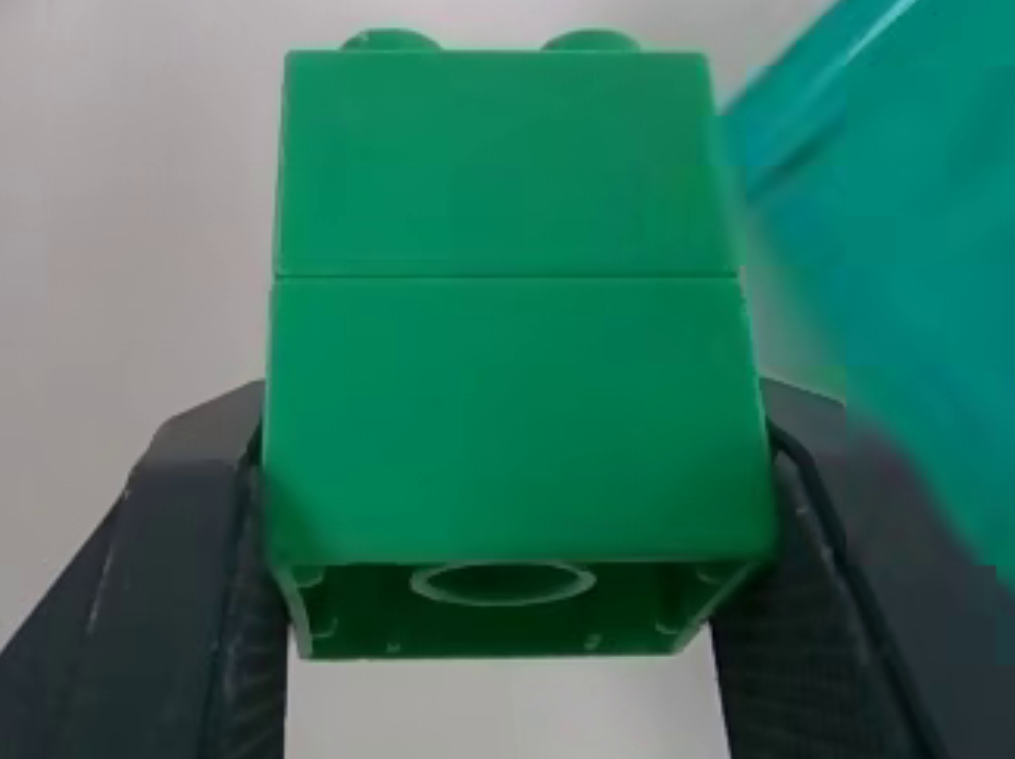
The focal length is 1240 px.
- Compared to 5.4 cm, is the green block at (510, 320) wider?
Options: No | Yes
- No
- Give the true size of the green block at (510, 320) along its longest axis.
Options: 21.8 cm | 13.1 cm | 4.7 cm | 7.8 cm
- 4.7 cm
